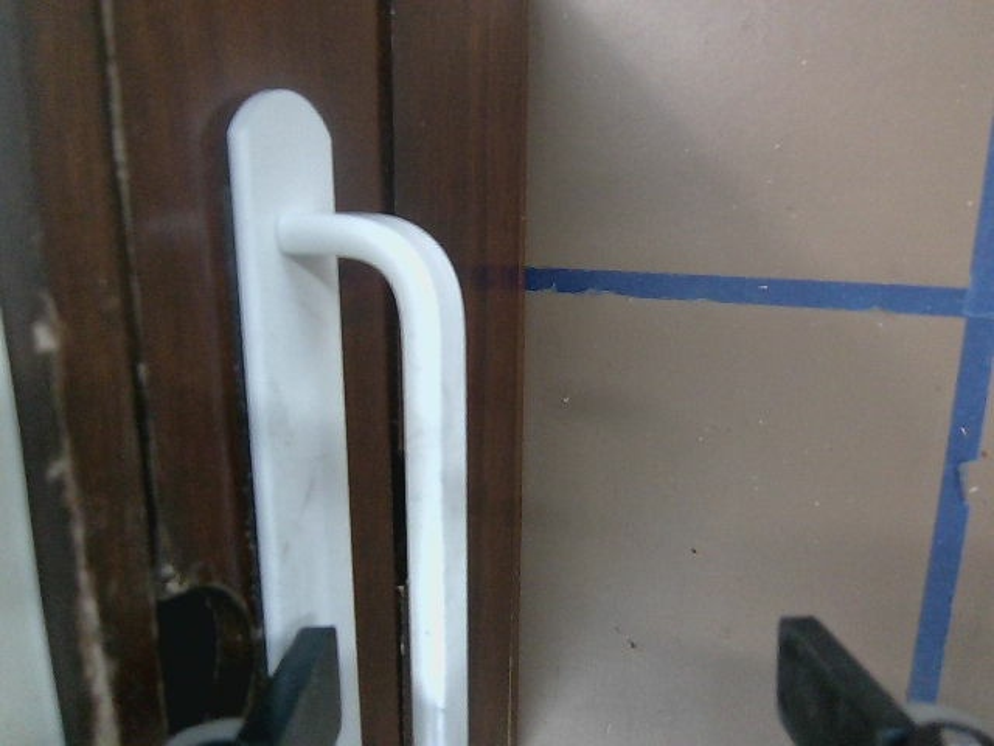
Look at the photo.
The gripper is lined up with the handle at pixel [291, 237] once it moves 4.9 cm left and 8.5 cm up.
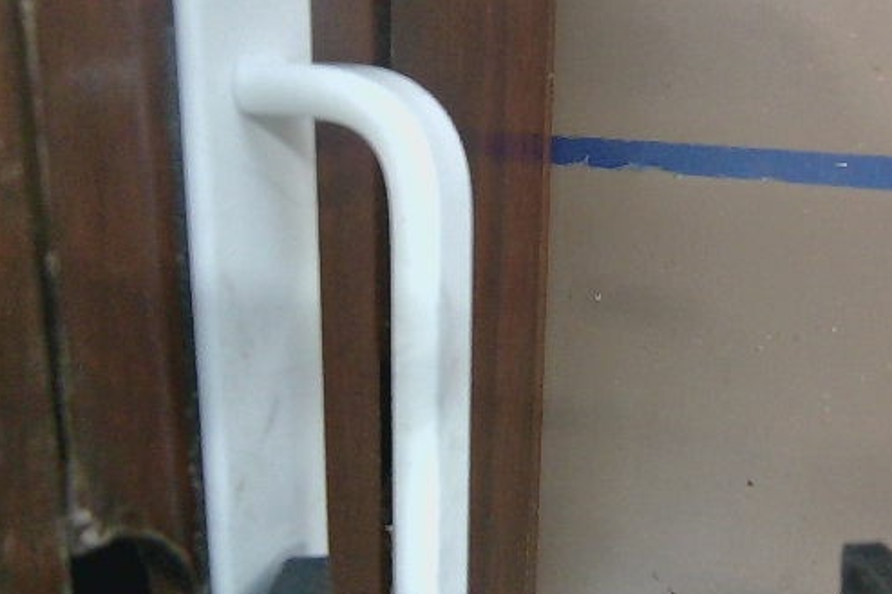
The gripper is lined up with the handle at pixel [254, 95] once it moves 4.8 cm left and 8.5 cm up.
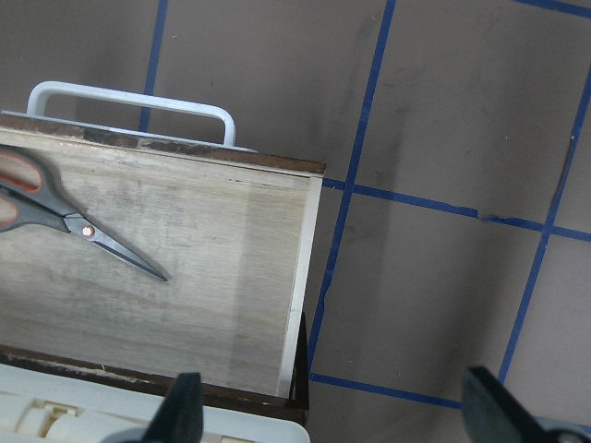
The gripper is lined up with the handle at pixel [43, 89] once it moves 21.5 cm left and 14.4 cm up.
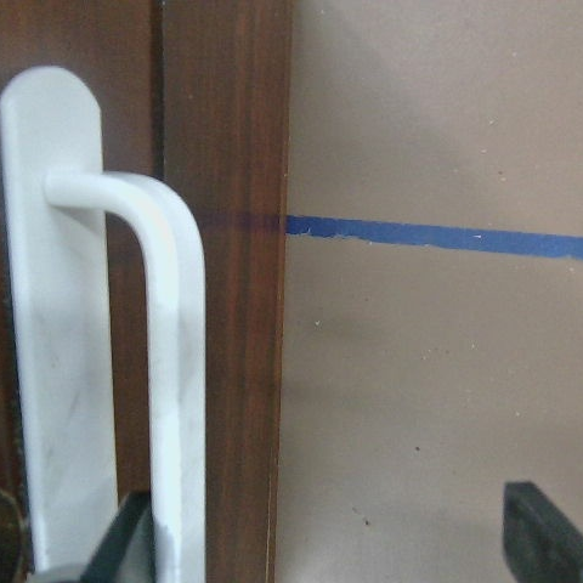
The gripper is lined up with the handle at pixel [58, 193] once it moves 5.9 cm left and 8.3 cm up.
